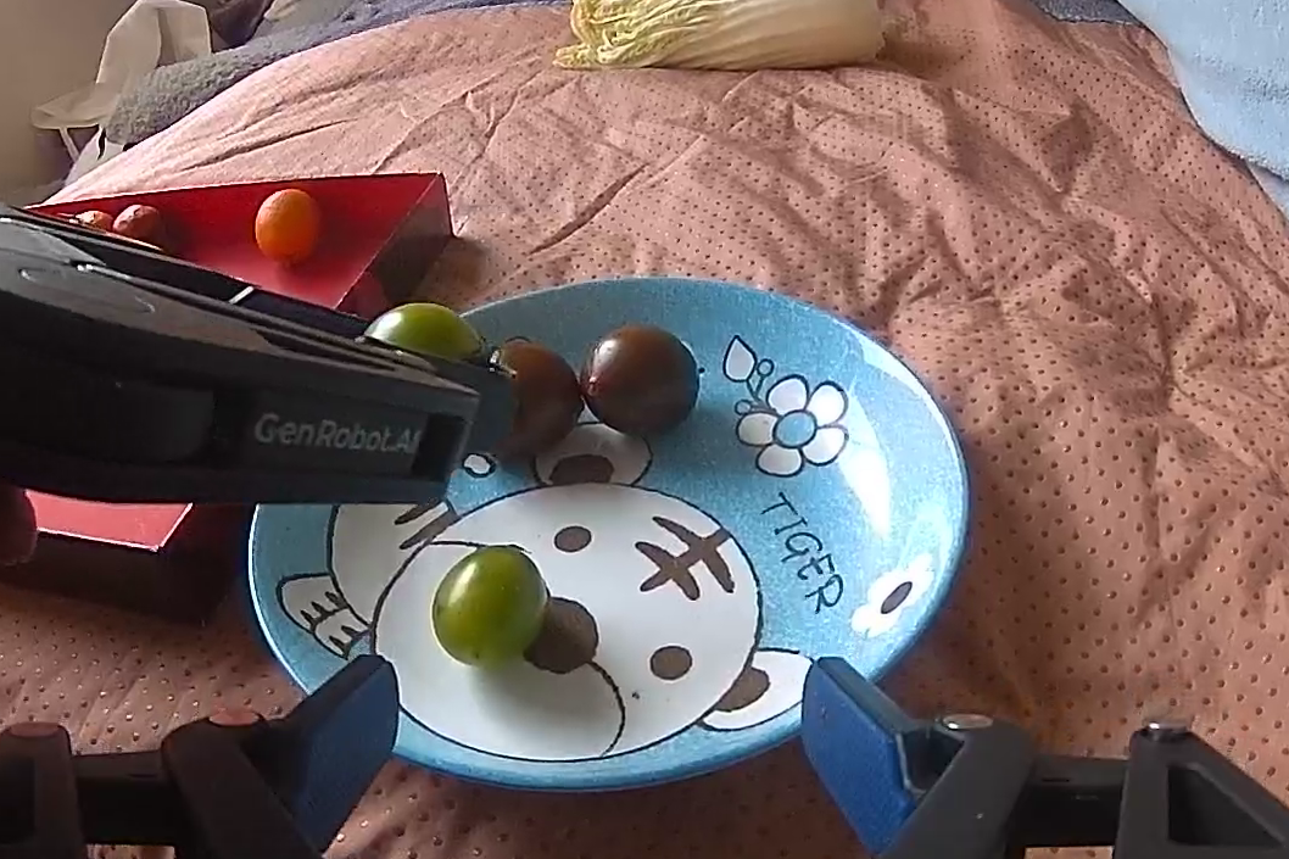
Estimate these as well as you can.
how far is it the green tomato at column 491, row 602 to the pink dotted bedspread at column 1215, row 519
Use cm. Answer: 20.9 centimetres or so.
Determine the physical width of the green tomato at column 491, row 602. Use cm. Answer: Maybe 3.2 centimetres.
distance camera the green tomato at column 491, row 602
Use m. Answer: About 0.231 metres from the camera.
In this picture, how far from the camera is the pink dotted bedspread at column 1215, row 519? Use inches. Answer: The pink dotted bedspread at column 1215, row 519 sits about 8.8 inches away.
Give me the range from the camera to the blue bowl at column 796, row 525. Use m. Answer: Roughly 0.267 metres.
